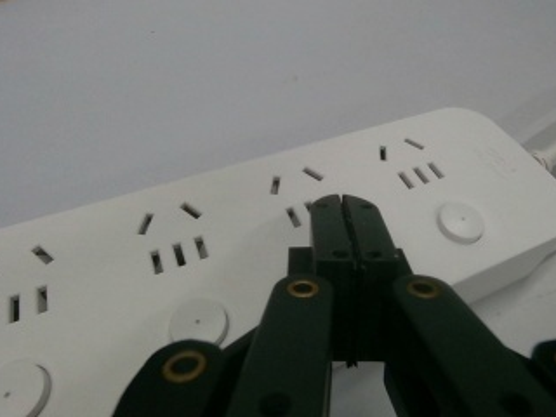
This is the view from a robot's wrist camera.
Of the surface at [370, 51] and the power strip @ [221, 252], nearest the camera position is the power strip @ [221, 252].
Measured in 3D, the distance from the surface at [379, 96] to the power strip @ [221, 252] is 14.3 cm.
Looking at the surface at [351, 383] and the surface at [19, 390], what sits nearer the lens is the surface at [19, 390].
